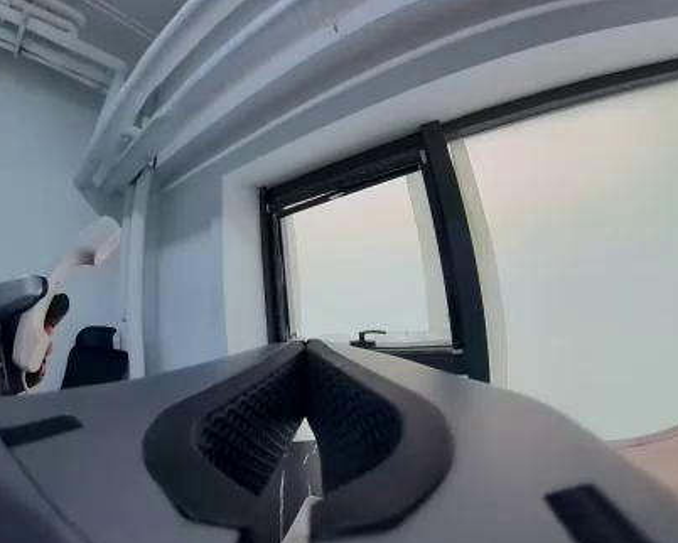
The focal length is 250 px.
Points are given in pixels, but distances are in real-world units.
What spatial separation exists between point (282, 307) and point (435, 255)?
77.2 cm

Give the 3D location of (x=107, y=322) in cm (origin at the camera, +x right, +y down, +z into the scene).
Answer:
(-151.7, 41.6, 132.6)

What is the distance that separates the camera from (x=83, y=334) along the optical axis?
1154 mm

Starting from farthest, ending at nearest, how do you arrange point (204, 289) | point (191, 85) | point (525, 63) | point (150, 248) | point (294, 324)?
1. point (150, 248)
2. point (294, 324)
3. point (204, 289)
4. point (191, 85)
5. point (525, 63)

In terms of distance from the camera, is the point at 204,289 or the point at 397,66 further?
the point at 204,289

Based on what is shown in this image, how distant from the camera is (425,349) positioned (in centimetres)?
97.9

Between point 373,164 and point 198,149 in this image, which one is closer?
point 373,164

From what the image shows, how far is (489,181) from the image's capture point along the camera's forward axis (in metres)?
0.887

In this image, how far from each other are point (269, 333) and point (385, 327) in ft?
1.901

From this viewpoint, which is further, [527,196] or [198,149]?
[198,149]

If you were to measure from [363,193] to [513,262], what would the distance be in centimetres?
68.4

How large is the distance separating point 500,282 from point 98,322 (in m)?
2.206

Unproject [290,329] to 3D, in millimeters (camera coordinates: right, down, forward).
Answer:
(-243, 304, 1310)

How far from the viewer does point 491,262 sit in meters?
0.897

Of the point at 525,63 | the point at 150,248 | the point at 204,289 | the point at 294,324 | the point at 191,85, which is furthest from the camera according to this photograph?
the point at 150,248

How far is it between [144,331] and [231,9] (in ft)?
5.801

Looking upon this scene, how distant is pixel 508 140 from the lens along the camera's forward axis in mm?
835

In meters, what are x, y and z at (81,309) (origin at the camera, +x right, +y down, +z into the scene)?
(-1.630, 0.330, 1.198)

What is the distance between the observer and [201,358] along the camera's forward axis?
1149 mm

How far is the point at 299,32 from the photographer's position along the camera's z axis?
22.29 inches

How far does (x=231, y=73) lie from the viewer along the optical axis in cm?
67.6

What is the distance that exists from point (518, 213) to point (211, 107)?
1273 mm

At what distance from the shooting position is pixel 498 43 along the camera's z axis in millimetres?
524
